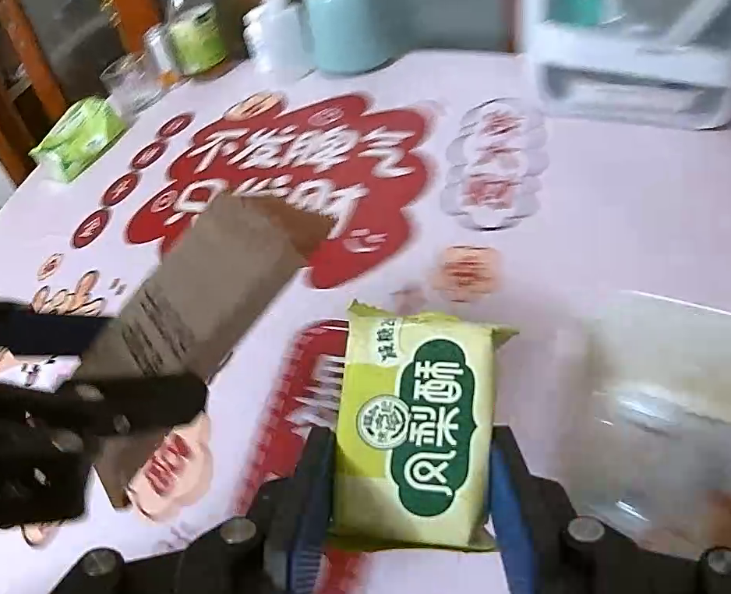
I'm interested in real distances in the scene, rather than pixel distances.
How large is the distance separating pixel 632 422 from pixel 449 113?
0.408 metres

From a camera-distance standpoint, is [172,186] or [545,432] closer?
[545,432]

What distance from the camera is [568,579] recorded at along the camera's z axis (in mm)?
66

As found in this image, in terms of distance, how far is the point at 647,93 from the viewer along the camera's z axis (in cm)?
41.7

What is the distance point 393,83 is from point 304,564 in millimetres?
591

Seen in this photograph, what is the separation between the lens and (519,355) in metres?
0.312

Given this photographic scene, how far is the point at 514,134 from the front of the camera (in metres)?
0.466

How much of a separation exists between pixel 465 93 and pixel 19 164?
1369 millimetres

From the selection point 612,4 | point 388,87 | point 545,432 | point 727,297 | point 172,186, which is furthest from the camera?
point 388,87

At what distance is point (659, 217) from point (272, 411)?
0.364 meters

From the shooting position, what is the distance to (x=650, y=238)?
35.3 cm

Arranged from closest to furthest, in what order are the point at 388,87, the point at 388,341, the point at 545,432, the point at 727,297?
the point at 388,341
the point at 545,432
the point at 727,297
the point at 388,87

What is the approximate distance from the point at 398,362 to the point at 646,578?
8.0 centimetres

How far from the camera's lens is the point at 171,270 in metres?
0.180

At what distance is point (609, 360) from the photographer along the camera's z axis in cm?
26.4

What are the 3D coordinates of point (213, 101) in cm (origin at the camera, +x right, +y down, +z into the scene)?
(-22.8, -28.6, 63.8)

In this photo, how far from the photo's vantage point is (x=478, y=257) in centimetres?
37.1

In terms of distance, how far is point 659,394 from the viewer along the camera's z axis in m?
0.265

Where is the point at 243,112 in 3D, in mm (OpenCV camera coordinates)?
(-166, -245, 592)

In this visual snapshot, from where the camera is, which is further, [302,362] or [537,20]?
[537,20]

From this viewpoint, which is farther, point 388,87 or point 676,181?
point 388,87

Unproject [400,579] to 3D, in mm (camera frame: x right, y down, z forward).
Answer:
(17, 160, 237)

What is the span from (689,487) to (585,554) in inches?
5.55
